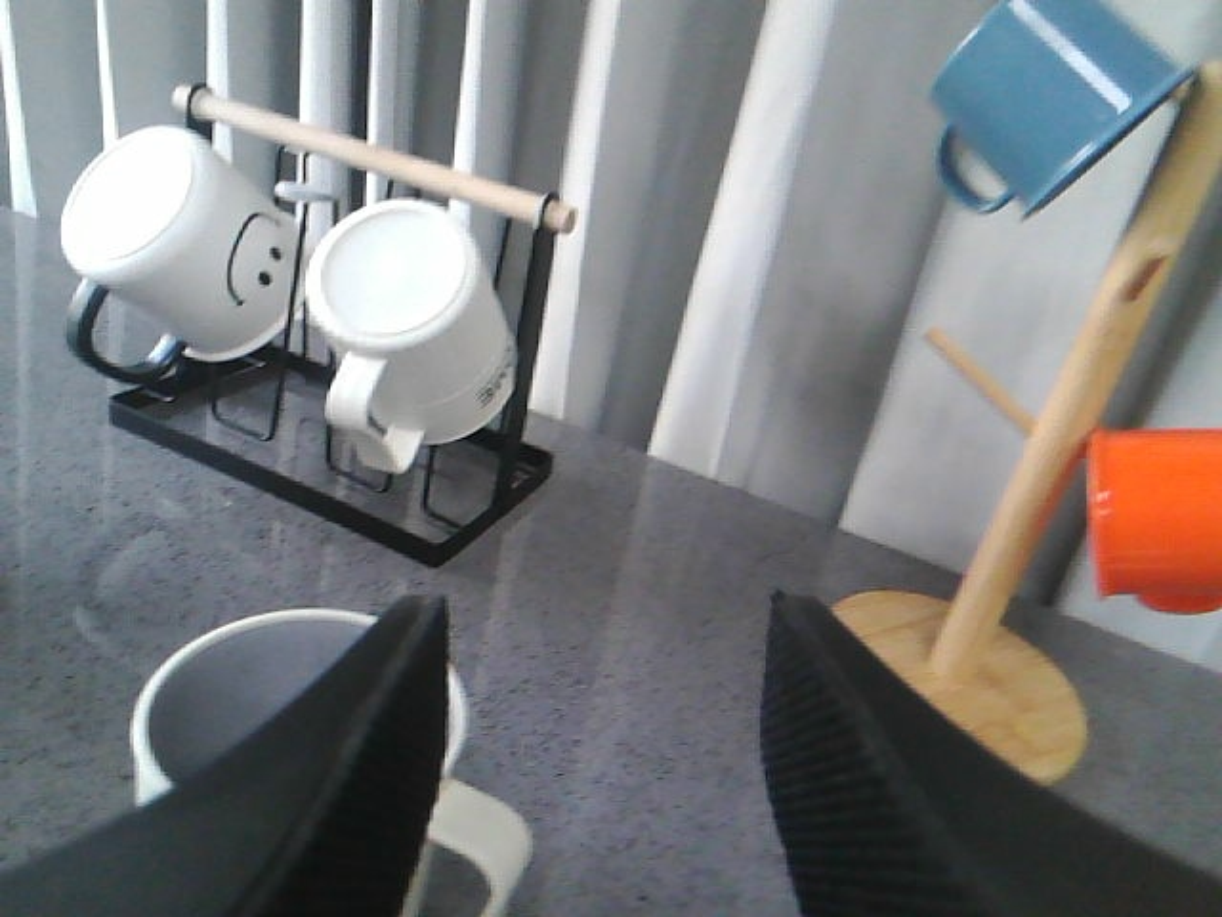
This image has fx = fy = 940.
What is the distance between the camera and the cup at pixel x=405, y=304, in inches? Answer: 16.1 in
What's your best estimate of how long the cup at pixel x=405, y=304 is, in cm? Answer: 11.6 cm
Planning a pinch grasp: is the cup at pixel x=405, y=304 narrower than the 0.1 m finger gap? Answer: yep
